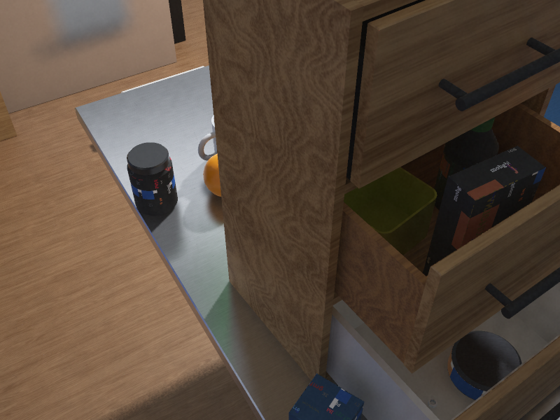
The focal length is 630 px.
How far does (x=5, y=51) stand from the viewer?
2.294 metres

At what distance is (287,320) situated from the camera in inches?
30.81

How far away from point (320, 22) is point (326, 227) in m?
0.202

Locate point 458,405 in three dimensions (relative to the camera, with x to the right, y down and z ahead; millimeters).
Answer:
(218, 238, 764)

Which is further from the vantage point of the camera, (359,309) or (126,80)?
(126,80)

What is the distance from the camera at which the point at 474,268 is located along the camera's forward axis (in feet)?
1.753

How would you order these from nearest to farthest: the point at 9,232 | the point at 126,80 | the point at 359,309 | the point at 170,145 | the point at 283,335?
1. the point at 359,309
2. the point at 283,335
3. the point at 170,145
4. the point at 9,232
5. the point at 126,80

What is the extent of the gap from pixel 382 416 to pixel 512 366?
0.585 feet

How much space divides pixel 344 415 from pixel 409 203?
0.251m

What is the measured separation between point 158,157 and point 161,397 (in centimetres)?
89.1

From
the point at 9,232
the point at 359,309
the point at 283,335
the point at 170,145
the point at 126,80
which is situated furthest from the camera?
the point at 126,80

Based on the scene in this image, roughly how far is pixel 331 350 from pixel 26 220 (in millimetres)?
1586

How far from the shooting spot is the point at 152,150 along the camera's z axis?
957 mm

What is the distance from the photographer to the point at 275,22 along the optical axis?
1.670 feet

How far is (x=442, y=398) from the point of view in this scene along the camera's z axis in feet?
2.527

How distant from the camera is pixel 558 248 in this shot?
65.0cm

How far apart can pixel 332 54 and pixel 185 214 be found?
590 millimetres

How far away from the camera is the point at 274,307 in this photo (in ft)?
2.625

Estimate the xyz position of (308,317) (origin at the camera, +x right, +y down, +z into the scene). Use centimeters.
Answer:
(3.3, 12.3, 72.0)

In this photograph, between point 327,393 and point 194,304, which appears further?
point 194,304

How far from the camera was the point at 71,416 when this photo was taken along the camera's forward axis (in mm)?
1588

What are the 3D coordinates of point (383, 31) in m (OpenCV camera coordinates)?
(0.072, -0.125, 0.438)

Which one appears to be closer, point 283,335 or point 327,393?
point 327,393
